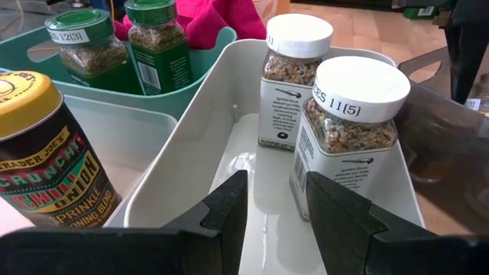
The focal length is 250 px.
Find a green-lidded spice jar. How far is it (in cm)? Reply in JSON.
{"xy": [94, 54], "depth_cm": 19.7}
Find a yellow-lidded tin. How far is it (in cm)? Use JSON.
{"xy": [56, 187], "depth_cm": 13.6}
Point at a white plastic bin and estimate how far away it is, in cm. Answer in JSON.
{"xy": [212, 148], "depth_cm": 20.7}
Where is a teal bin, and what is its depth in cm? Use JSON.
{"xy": [169, 103], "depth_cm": 17.2}
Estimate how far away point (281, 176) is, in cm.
22.0
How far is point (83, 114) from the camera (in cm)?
19.2
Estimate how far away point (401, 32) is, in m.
0.50
